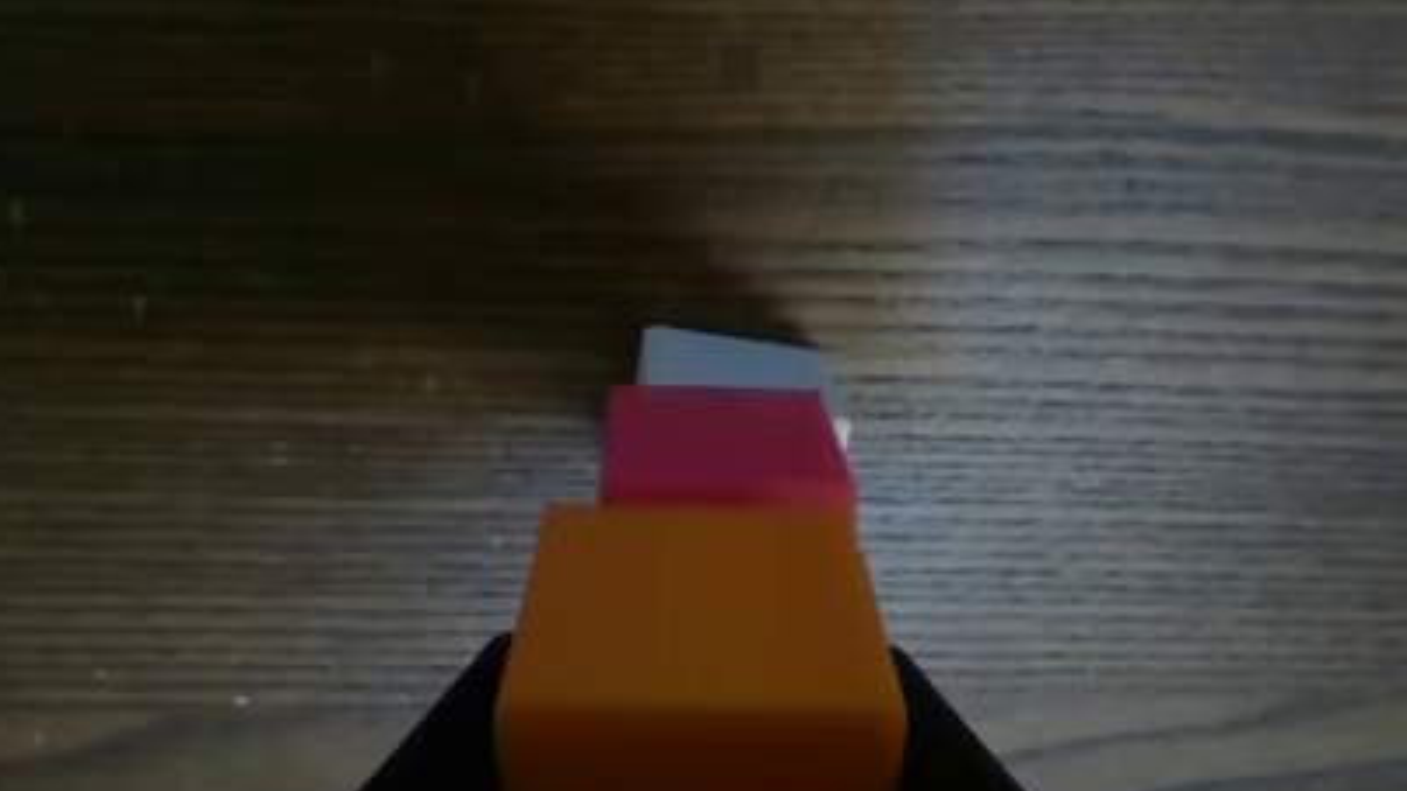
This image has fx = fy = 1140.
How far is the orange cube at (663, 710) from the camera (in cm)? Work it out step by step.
Real size: about 2.7 cm
Opposite edges: (498, 710), (904, 710)
Apparent size = 904 - 498 = 406 px
Distance = focal length * real size / apparent size = 1140 * 2.7 / 406 = 7.6 cm
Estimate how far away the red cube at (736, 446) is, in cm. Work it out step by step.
Real size: about 2.4 cm
Opposite edges: (608, 443), (842, 449)
Apparent size = sqrt((842 - 608)^2 + (449 - 443)^2) = 234 px
Distance = focal length * real size / apparent size = 1140 * 2.4 / 234 = 11.7 cm
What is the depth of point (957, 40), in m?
0.15
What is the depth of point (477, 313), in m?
0.16
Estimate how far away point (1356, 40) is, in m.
0.15
